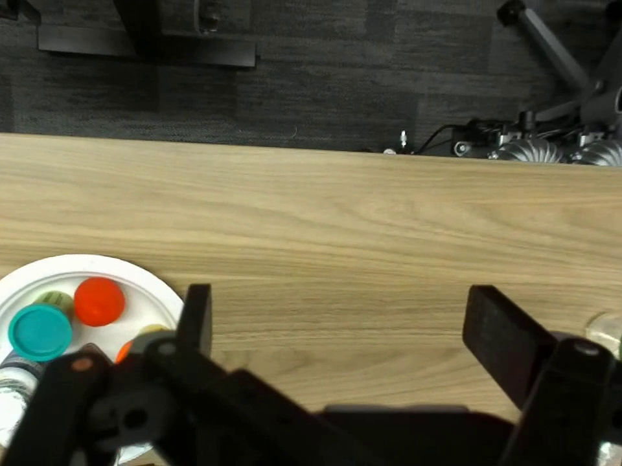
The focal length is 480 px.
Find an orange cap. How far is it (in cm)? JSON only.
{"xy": [97, 296], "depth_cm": 43.1}
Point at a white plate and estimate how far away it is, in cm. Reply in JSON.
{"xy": [57, 272], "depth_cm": 42.5}
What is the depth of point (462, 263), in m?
0.50
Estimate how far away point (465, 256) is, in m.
0.50
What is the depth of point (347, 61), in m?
1.49
